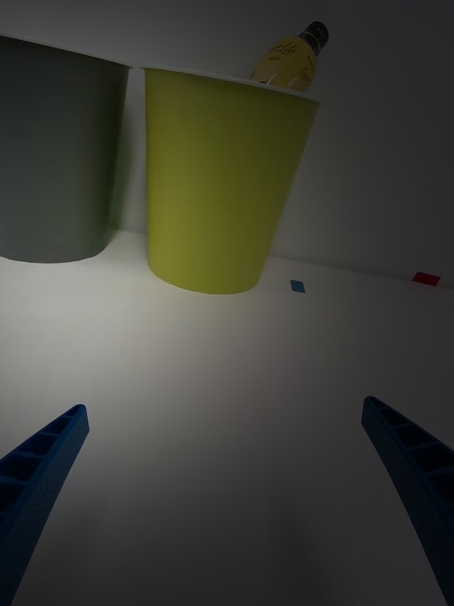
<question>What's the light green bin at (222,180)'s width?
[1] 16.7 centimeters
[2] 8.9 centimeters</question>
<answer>[1]</answer>
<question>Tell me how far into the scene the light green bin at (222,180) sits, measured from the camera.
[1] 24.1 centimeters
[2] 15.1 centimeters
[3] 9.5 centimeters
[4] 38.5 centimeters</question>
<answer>[4]</answer>
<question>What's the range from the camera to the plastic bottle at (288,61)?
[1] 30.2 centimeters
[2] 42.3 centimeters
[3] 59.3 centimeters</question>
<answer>[2]</answer>
